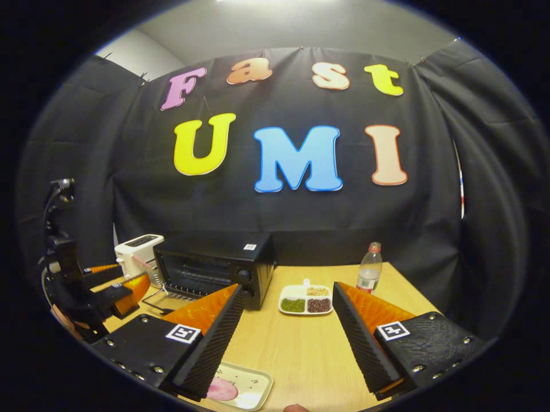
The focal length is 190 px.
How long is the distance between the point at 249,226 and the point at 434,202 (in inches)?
33.92

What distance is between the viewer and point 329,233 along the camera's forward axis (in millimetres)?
696

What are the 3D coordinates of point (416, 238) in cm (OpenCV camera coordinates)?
(64.8, 16.8, 64.9)

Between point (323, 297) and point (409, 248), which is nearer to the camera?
point (323, 297)

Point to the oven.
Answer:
(215, 266)

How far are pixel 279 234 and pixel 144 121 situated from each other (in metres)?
1.029

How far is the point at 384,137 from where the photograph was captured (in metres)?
0.645

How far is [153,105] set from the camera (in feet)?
2.414

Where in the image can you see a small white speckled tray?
(244,387)

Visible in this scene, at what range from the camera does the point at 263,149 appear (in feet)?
2.275

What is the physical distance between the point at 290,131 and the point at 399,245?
72.7 centimetres

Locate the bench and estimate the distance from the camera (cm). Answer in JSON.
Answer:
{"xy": [295, 349], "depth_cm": 28.6}

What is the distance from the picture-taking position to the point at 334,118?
0.664 m

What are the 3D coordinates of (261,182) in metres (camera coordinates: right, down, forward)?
(-0.052, -0.104, 0.703)

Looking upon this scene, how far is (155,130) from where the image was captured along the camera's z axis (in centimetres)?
74.4

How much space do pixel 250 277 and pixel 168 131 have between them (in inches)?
33.30

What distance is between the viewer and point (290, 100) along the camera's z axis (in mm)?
677

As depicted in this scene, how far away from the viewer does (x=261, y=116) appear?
692 millimetres

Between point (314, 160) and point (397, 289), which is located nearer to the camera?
point (397, 289)
